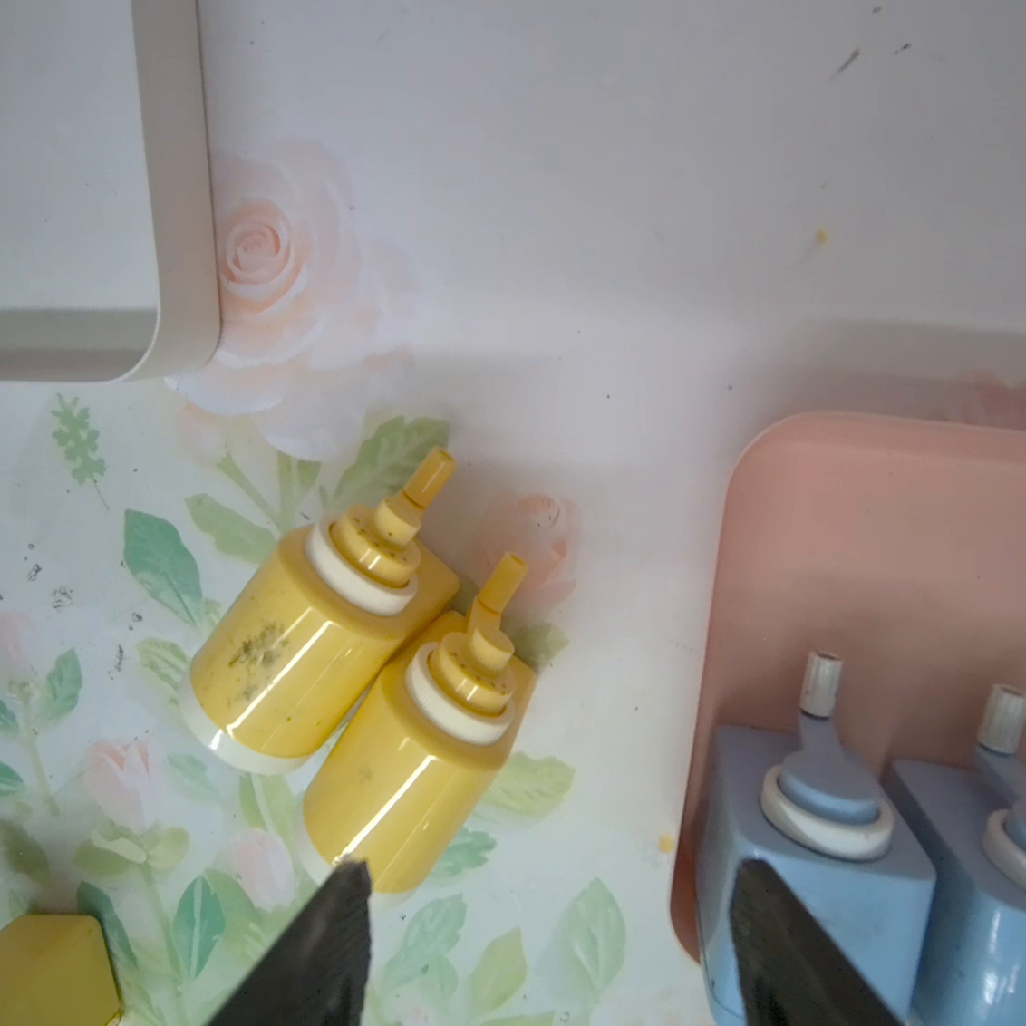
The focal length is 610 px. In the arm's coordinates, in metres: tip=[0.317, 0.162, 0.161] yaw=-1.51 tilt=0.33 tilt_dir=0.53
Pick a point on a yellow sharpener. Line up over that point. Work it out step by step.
Yellow sharpener: at (25, 1000)
Where the gripper would land: (611, 607)
Offset right in the picture ≈ -0.249 m
Offset up in the picture ≈ -0.167 m
Picture right, in the arm's axes = (cos(yaw), sin(yaw)) = (cos(-1.51), sin(-1.51)) = (0.061, -0.998)
Picture up, in the arm's axes = (-sin(yaw), cos(yaw)) = (0.998, 0.061)
Move = offset right × picture right + offset up × picture up = -0.249 × (0.061, -0.998) + (-0.167) × (0.998, 0.061) = (-0.182, 0.238) m
Target = tip + move = (0.317, 0.162) + (-0.182, 0.238) = (0.135, 0.400) m
Distance to move = √((-0.182)² + 0.238²) = 0.300 m
Lined up before the move (within 0.02 m)? 0.300 ≥ 0.02, so no
